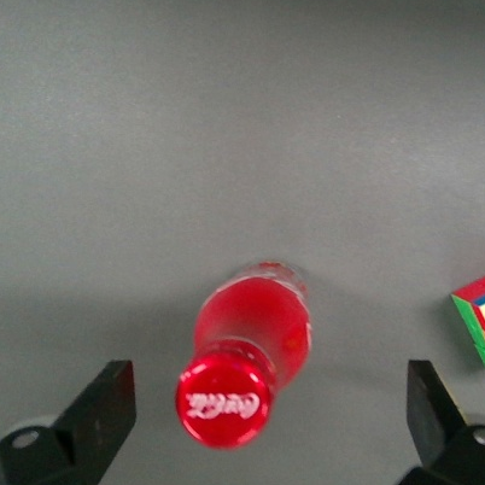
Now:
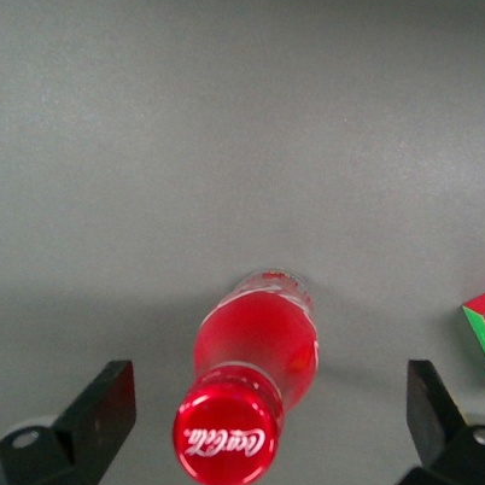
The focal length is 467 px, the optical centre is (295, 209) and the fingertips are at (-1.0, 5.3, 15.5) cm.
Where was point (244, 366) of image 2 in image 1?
[241, 340]
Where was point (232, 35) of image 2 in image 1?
[229, 36]
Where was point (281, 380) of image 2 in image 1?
[275, 355]
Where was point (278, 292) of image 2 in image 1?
[273, 278]
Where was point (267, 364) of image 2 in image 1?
[262, 340]
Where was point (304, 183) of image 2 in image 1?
[299, 178]
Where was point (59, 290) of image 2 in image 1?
[63, 284]
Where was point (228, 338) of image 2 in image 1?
[226, 317]
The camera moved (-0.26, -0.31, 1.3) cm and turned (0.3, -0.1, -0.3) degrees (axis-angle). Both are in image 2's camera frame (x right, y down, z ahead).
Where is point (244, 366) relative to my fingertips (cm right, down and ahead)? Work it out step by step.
In image 1: (241, 340)
Lens distortion: small
Corrected for the turn = (241, 340) rotated by (-0.3, 0.1, 0.3) degrees = (241, 342)
Parallax in y = 342 - 366 = -24 px
Pixels from centre = 342 - 209 = 133 px
Depth = (focal length * move down - pixels from centre * move ahead) / parallax = (467 * (-0.31) - 133 * 1.3) / (-24) = (-144.77 - 172.9) / (-24) = -317.67 / (-24) = 13.2 cm
Right of the camera = (x - centre x) * depth / focal length = (244 - 295) * 13.2 / 467 = -1.4 cm
Down from the camera = (y - centre y) * depth / focal length = (366 - 209) * 13.2 / 467 = 4.4 cm
Offset = (right, down, depth) - fingertips = (-1.4, 4.4, 13.2) - (-1.0, 5.3, 15.5) = (-0.4, -0.9, -2.3) cm
Would closing now pinch that exact spot? maybe
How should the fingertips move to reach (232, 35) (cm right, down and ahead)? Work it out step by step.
In image 1: (229, 36)
Lens distortion: small
Corrected for the turn = (229, 36) rotated by (-0.3, 0.1, 0.3) degrees = (231, 38)
Parallax in y = 38 - 35 = 3 px, too small to triangulate
Estimated depth ≈ 30.7 cm
Right of the camera = (x - centre x) * depth / focal length = (232 - 295) * 30.7 / 467 = -4.1 cm
Down from the camera = (y - centre y) * depth / focal length = (35 - 209) * 30.7 / 467 = -11.4 cm
Offset = (right, down, depth) - fingertips = (-4.1, -11.4, 30.7) - (-1.0, 5.3, 15.5) = (-3.1, -16.7, 15.2) cm
Would closing now pinch that exact spot? no
